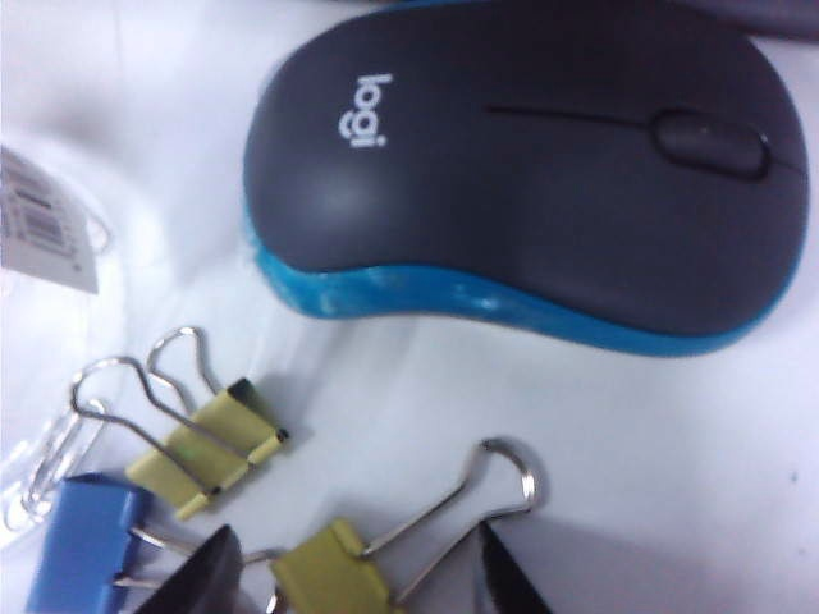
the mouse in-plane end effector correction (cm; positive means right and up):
+3, +6
